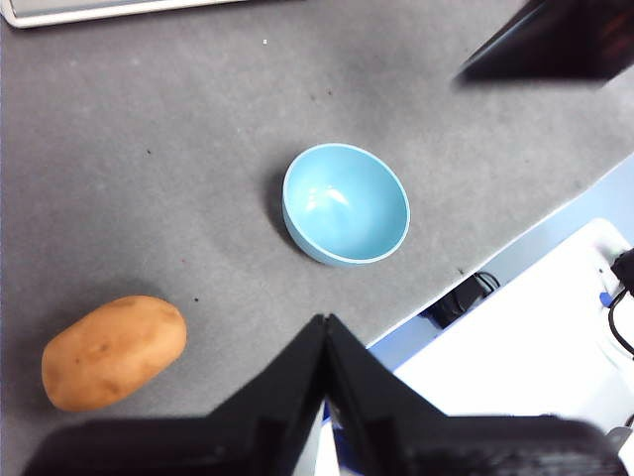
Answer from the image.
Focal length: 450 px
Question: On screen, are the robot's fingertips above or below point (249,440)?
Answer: above

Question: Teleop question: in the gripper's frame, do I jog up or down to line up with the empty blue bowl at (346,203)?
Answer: down

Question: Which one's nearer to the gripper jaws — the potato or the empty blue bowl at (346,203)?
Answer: potato

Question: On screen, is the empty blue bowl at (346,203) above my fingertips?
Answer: yes

